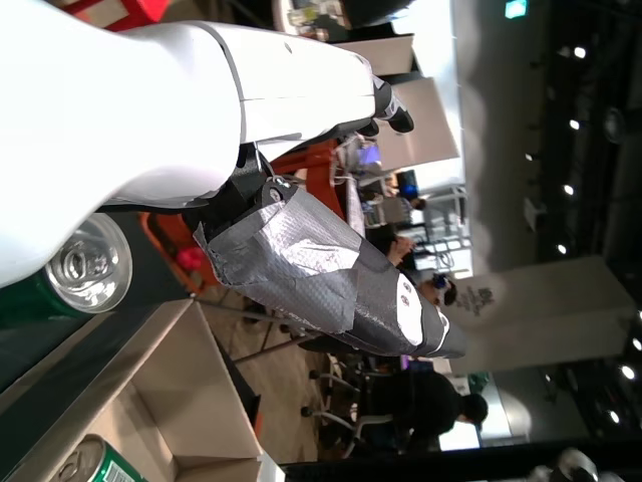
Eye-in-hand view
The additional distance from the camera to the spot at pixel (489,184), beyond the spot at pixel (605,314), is 0.71 metres.
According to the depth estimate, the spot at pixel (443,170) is 5.06 metres from the camera.
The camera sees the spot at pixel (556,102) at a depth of 4.34 metres.
